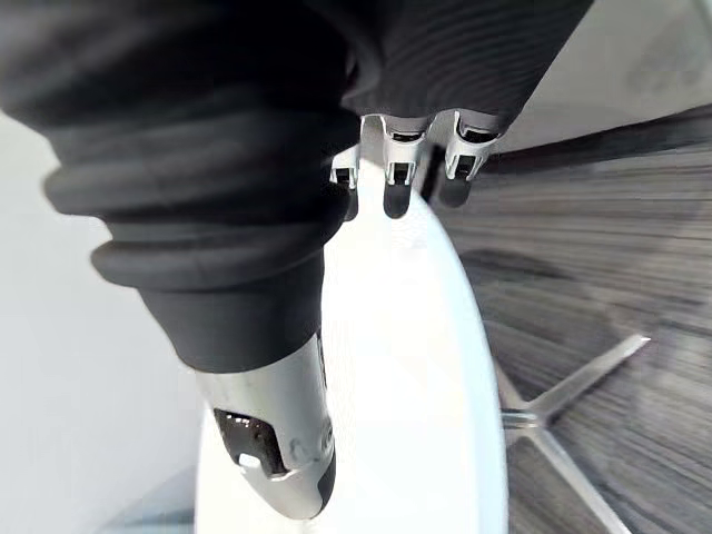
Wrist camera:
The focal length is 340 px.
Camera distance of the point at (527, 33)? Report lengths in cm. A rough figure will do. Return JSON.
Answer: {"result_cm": 6}
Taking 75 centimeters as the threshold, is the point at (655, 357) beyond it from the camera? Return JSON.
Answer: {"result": false}
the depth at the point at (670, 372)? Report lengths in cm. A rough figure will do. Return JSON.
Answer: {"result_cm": 46}
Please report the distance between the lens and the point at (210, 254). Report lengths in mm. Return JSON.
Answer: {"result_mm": 51}
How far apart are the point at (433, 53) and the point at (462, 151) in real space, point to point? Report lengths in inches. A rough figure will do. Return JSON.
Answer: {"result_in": 3}
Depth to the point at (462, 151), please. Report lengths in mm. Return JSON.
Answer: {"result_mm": 135}
